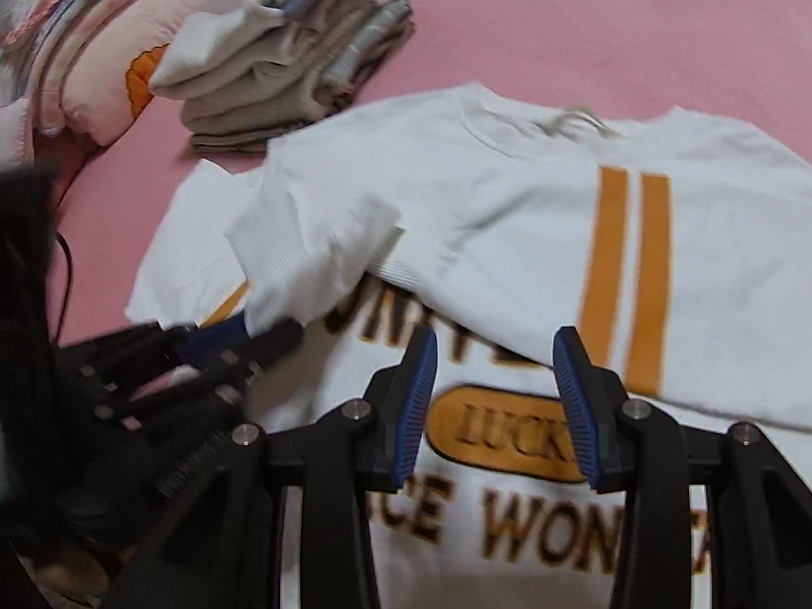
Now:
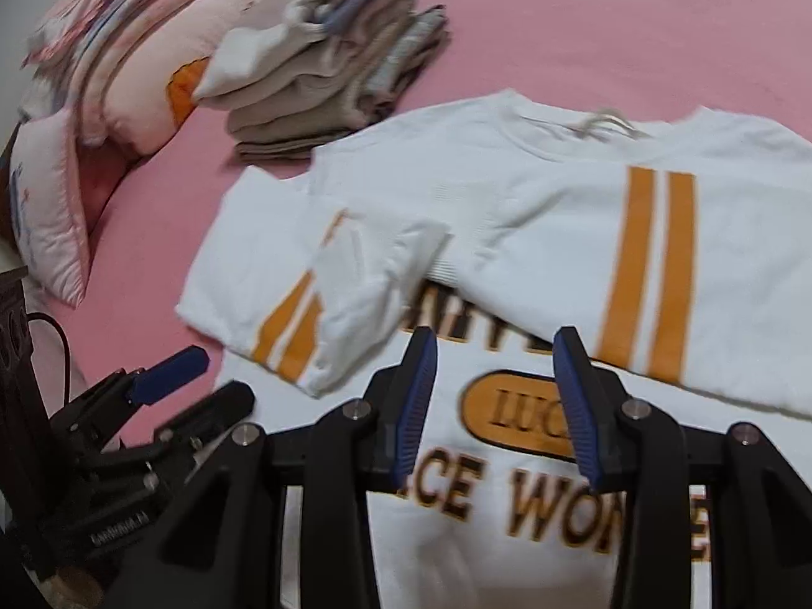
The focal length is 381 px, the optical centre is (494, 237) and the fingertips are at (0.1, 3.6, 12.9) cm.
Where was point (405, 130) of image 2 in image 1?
[364, 123]
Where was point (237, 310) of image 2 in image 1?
[182, 313]
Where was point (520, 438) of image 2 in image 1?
[489, 457]
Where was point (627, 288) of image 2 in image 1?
[600, 294]
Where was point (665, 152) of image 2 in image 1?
[638, 153]
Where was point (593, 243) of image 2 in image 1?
[563, 247]
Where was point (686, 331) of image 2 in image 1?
[662, 339]
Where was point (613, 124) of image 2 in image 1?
[584, 121]
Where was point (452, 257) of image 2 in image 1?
[411, 260]
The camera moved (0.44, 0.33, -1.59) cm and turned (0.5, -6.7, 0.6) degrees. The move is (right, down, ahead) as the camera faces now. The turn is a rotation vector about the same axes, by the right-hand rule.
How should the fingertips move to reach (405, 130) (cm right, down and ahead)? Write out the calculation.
Match in image 1: (364, 123)
Lens distortion: small
Without the rotation = (364, 123) rotated by (-0.5, 6.7, -0.6) degrees = (411, 131)
Parallax in x = 411 - 405 = 6 px, too small to triangulate
Depth ≈ 33.4 cm
Right of the camera ≈ -8.2 cm
Down from the camera ≈ -9.9 cm
From the fingertips = (right, down, depth) - fingertips = (-8.2, -9.9, 33.4) - (0.1, 3.6, 12.9) = (-8.3, -13.5, 20.5) cm
If I closed now, would that point be between the fingertips? no
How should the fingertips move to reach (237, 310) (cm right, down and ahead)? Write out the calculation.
Match in image 1: (182, 313)
Lens distortion: too large to triangulate
Depth ≈ 25.8 cm
Right of the camera ≈ -21.2 cm
Down from the camera ≈ 6.0 cm
From the fingertips = (right, down, depth) - fingertips = (-21.2, 6.0, 25.8) - (0.1, 3.6, 12.9) = (-21.3, 2.4, 12.9) cm
If I closed now, would that point be between the fingertips? no
